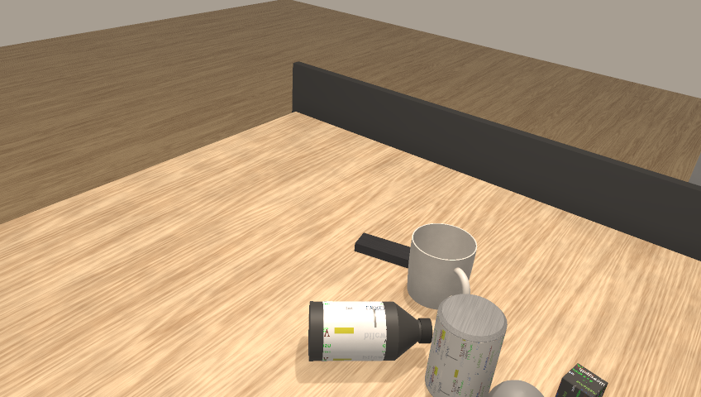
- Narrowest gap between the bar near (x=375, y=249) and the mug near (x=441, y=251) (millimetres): 16mm
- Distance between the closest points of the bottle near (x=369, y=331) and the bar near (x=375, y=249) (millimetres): 143mm
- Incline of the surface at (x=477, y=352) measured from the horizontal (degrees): 90°
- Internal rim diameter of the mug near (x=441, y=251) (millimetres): 85mm
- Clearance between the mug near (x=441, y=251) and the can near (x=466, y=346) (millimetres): 58mm
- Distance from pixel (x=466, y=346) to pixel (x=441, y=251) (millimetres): 253mm
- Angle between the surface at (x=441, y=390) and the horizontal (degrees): 90°
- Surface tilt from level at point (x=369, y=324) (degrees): 35°
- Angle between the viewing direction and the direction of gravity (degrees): 60°
